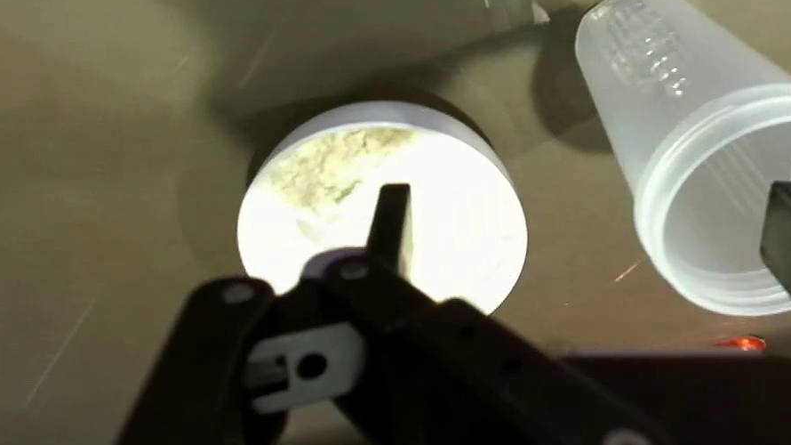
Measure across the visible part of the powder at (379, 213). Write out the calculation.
True size ≈ 15.8 cm
Edges: (243, 201), (525, 227)
Size in the image = √((525 − 243)² + (227 − 201)²) = 283 px
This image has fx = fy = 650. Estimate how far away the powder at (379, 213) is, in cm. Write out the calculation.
Depth = focal length × true size ÷ size in the image = 650 × 15.8 ÷ 283 = 36.3 cm
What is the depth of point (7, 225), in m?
0.434
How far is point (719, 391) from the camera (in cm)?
8.9
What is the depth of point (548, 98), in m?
0.409
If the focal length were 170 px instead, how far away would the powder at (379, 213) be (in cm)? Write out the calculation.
Depth = focal length × true size ÷ size in the image = 170 × 15.8 ÷ 283 = 9.5 cm
